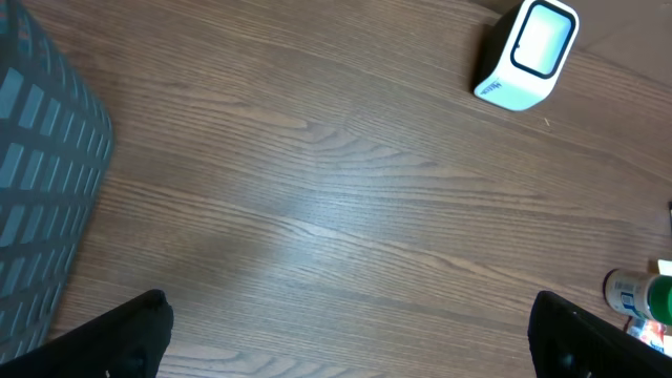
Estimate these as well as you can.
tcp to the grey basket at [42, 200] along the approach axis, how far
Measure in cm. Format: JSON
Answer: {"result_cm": 13.9}
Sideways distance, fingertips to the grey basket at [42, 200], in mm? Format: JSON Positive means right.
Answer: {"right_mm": -208}
